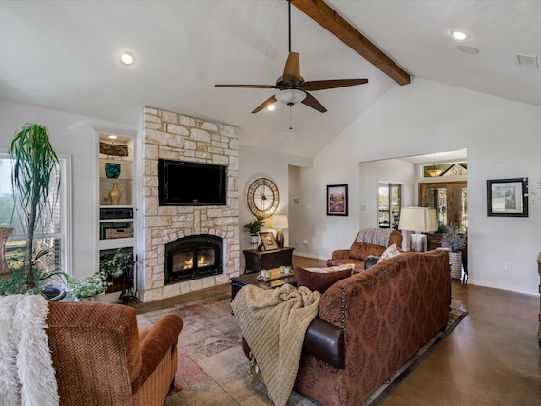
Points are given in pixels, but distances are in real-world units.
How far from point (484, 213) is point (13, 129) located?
23.4ft

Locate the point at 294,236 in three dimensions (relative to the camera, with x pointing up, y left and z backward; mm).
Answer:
(-947, -681, -8151)

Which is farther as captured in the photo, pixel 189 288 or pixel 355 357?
pixel 189 288

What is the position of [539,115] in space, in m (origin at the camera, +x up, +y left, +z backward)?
(1.35, -4.15, -4.33)

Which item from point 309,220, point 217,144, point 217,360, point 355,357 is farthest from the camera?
point 309,220

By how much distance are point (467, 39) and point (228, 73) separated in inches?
113

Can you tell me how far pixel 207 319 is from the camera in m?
3.59

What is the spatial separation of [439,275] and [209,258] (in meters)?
3.58

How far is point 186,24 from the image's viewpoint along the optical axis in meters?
3.25

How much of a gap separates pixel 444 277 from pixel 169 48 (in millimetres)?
4102

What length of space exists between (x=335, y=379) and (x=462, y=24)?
10.3ft

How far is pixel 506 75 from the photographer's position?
3.46 metres

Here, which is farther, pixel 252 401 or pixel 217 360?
pixel 217 360

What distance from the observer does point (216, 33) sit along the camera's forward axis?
345cm

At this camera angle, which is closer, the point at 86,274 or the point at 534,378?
the point at 534,378

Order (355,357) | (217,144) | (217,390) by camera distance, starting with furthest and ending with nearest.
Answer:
(217,144)
(217,390)
(355,357)

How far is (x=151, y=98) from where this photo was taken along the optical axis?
13.7 ft

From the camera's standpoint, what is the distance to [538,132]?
436 centimetres

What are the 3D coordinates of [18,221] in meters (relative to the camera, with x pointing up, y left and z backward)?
(-0.23, 3.25, -3.78)

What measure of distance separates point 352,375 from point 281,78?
258 cm

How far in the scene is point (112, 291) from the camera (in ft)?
14.4

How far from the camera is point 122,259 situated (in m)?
4.41

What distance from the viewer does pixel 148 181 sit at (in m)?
4.31
